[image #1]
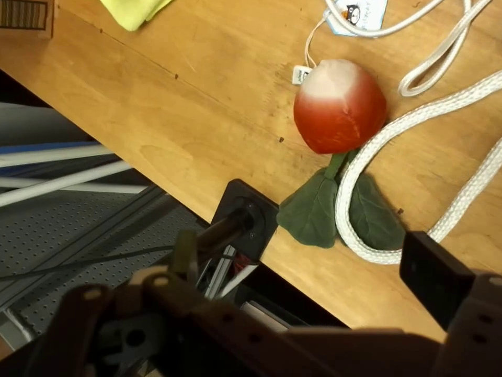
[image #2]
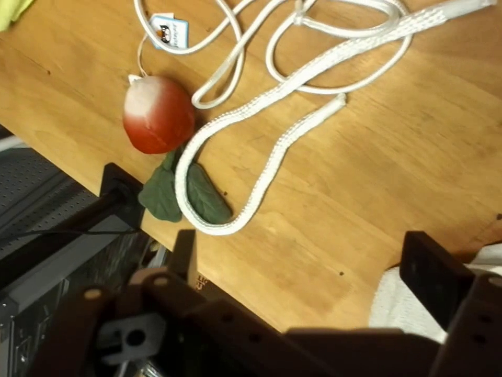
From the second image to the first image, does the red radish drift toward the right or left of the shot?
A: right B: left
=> A
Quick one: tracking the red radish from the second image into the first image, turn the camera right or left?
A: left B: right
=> B
